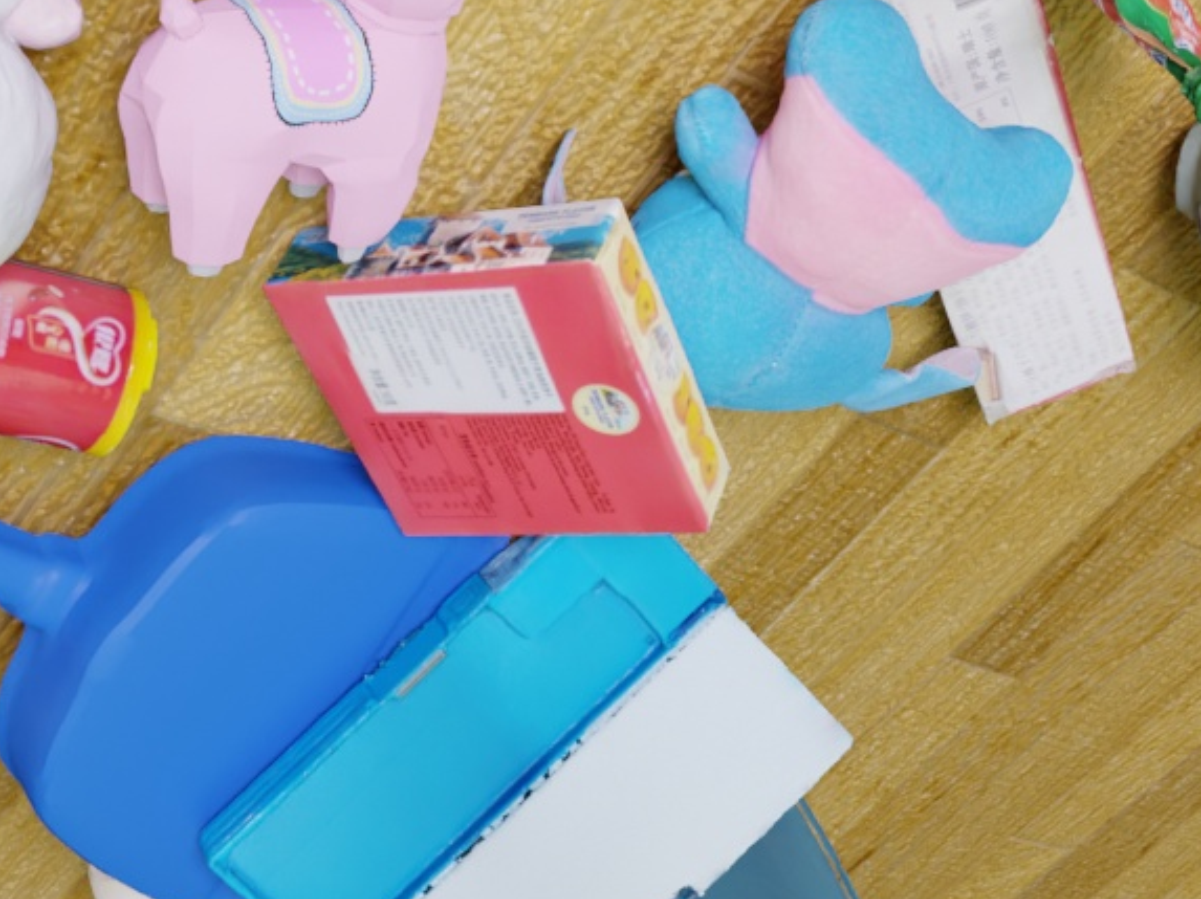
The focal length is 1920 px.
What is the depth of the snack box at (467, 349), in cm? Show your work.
Edge pixels: (265, 285), (709, 524)
Actual size ≈ 19.8 cm
Size in pixels = √((709 - 265)² + (524 - 285)²) = 504 px
Distance = focal length · actual size / size in pixels = 1920 · 19.8 / 504 = 75.4 cm
